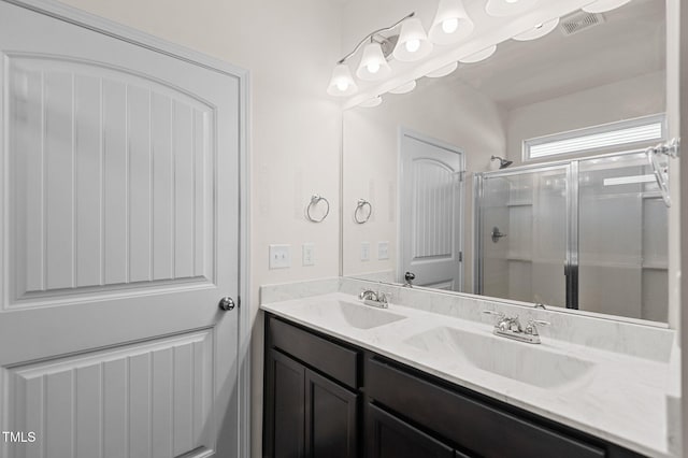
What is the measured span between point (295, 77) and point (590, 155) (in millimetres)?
1425

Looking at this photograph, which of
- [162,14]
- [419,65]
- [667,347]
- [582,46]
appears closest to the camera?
[667,347]

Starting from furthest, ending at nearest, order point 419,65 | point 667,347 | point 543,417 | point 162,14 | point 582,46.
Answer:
1. point 419,65
2. point 162,14
3. point 582,46
4. point 667,347
5. point 543,417

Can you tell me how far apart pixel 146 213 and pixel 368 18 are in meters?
1.55

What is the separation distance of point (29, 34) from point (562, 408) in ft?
6.12

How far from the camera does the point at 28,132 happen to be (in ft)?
3.66

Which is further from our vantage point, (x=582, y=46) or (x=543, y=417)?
(x=582, y=46)

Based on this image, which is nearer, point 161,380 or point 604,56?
point 604,56

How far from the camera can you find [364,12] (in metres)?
1.92

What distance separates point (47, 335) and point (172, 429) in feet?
2.00

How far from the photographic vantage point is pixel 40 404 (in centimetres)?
115

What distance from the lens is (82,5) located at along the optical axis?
47.9 inches

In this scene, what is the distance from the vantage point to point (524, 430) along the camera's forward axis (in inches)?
30.3

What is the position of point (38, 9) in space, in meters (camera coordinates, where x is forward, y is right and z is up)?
(1.13, -1.02, 0.74)

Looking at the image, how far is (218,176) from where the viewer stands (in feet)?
5.05

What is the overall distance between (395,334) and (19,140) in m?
1.42

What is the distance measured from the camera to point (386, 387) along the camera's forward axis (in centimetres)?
108

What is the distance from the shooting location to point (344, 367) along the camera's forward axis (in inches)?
48.4

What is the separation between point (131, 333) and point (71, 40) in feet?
3.55

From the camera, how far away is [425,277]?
1.66 m

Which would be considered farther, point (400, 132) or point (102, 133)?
point (400, 132)

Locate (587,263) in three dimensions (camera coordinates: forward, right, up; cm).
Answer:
(115, 83, -12)

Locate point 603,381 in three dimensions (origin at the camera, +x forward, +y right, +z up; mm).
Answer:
(872, 668, -391)
